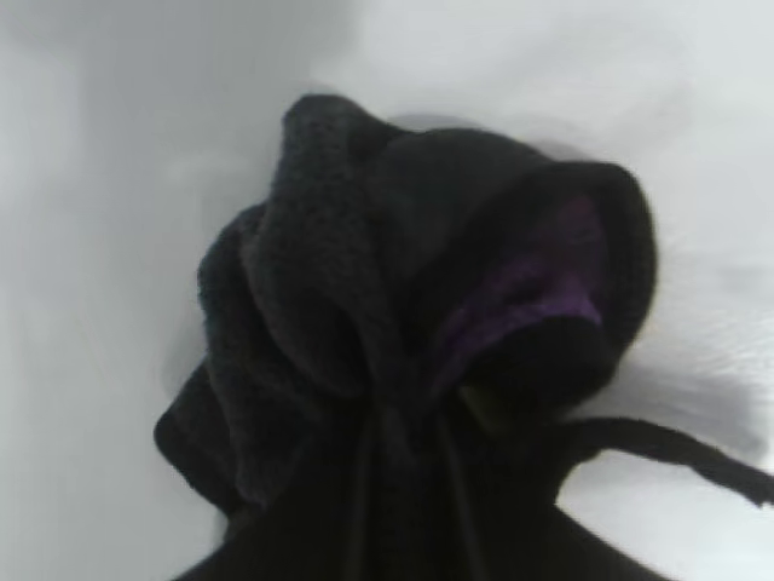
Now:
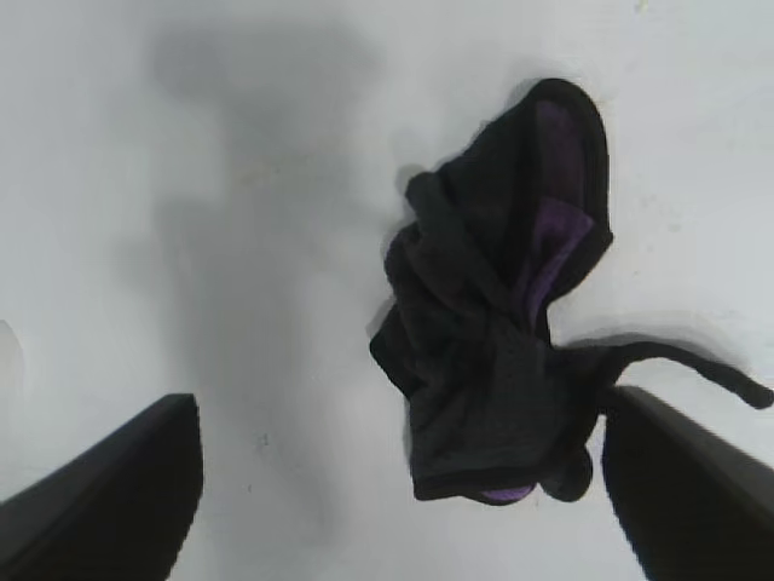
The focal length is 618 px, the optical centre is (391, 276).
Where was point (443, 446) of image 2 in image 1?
out of view
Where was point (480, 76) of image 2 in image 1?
out of view
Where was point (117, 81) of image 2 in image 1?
out of view
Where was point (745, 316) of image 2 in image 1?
out of view
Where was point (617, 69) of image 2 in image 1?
out of view
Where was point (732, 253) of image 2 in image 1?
out of view
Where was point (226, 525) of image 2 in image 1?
out of view
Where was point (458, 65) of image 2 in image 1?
out of view
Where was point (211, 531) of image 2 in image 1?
out of view
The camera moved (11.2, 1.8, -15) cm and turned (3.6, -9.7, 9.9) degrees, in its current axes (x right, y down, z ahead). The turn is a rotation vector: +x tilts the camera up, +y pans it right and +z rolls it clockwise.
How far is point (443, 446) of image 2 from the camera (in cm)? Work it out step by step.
In image 1: out of view, so can't triangulate
Depth ≈ 21.8 cm
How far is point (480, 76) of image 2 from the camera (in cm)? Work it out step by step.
In image 1: out of view, so can't triangulate
Depth ≈ 22.1 cm
